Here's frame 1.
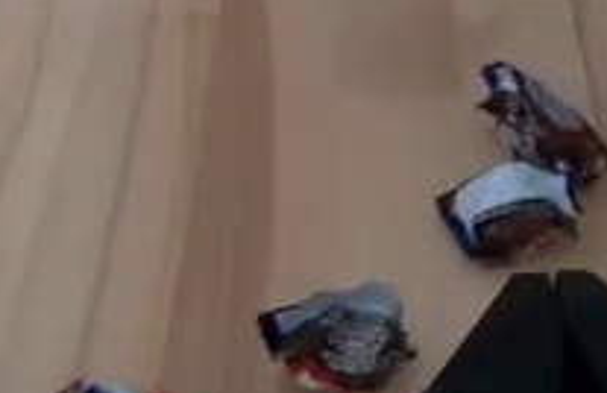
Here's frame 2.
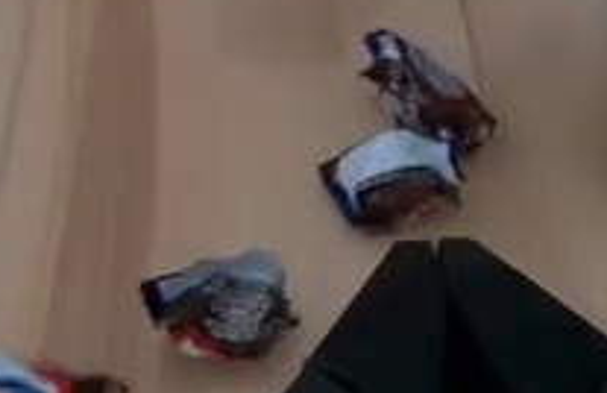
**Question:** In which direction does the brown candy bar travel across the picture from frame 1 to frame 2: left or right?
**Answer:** Left.

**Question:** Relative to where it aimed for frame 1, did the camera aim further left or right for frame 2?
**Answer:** Right.

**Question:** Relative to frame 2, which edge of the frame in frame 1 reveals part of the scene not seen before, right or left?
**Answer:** Left.

